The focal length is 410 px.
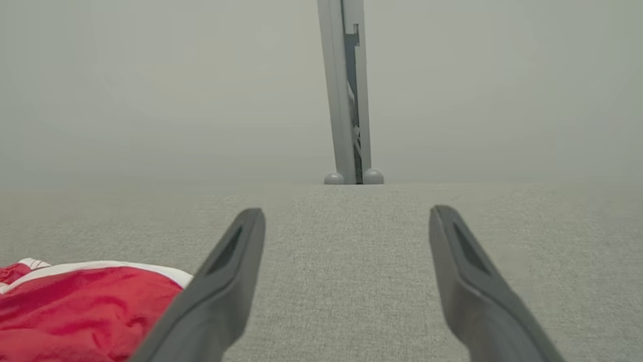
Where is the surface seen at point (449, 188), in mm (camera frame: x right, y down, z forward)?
(140, 8, 447)

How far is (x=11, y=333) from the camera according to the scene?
235 mm

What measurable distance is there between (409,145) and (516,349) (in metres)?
0.693

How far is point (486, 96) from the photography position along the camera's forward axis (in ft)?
2.197

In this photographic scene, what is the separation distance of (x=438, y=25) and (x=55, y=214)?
580mm

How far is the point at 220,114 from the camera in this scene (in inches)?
29.95

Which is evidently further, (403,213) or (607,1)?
(607,1)

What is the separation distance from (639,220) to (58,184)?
40.06 inches

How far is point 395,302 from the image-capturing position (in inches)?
11.29

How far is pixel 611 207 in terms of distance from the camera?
1.245 feet

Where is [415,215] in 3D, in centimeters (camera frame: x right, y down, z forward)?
(9.1, 3.4, 39.3)

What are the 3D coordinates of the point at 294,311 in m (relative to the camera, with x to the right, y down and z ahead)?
(-0.019, 0.092, 0.288)

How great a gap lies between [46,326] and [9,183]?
83.4 cm

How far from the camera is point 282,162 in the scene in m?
0.787

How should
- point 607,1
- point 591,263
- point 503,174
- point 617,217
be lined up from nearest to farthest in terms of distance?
point 591,263
point 617,217
point 607,1
point 503,174

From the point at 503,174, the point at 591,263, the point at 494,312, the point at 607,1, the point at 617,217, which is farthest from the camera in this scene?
the point at 503,174

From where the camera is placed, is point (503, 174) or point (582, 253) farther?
point (503, 174)

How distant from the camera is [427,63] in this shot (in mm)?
663

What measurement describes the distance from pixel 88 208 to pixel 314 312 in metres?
0.331

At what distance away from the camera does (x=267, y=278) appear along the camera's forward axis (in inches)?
12.69

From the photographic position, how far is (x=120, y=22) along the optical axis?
27.98 inches

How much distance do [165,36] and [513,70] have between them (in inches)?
22.85

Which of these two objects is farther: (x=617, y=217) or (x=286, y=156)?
(x=286, y=156)
